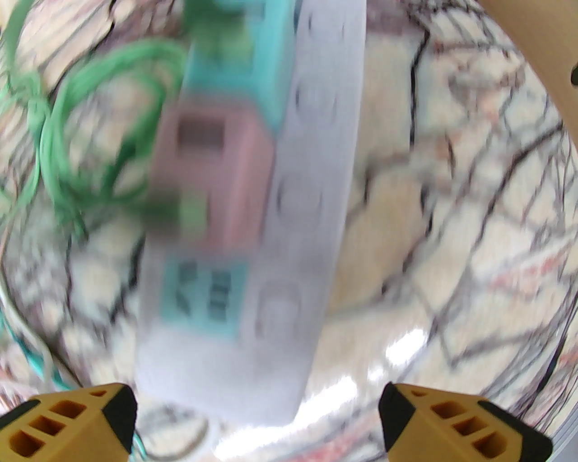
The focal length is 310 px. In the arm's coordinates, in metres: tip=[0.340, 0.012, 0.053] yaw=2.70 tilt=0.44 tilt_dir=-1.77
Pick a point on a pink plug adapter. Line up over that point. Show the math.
Pink plug adapter: pixel (216, 180)
Where the gripper would land: (274, 354)
Offset right in the image ≈ -0.011 m
Offset up in the image ≈ 0.062 m
Image right, in the arm's axes = (cos(yaw), sin(yaw)) = (cos(2.70), sin(2.70)) = (-0.904, 0.427)
Image up, in the arm's axes = (-sin(yaw), cos(yaw)) = (-0.427, -0.904)
Move = offset right × image right + offset up × image up = -0.011 × (-0.904, 0.427) + 0.062 × (-0.427, -0.904) = (-0.017, -0.061) m
Goal = tip + move = (0.340, 0.012) + (-0.017, -0.061) = (0.323, -0.049) m
Length of the move = √((-0.017)² + (-0.061)²) = 0.063 m
Lined up to begin with (within 0.02 m)? 0.063 ≥ 0.02, so no
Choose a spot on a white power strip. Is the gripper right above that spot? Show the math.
White power strip: pixel (311, 180)
Where the gripper would land: (274, 354)
Offset right in the image ≈ 0.014 m
Offset up in the image ≈ 0.067 m
Image right, in the arm's axes = (cos(yaw), sin(yaw)) = (cos(2.70), sin(2.70)) = (-0.904, 0.427)
Image up, in the arm's axes = (-sin(yaw), cos(yaw)) = (-0.427, -0.904)
Move = offset right × image right + offset up × image up = 0.014 × (-0.904, 0.427) + 0.067 × (-0.427, -0.904) = (-0.041, -0.055) m
Goal = tip + move = (0.340, 0.012) + (-0.041, -0.055) = (0.299, -0.043) m
Length of the move = √((-0.041)² + (-0.055)²) = 0.069 m
Lined up (within 0.02 m)? 0.069 ≥ 0.02, so no
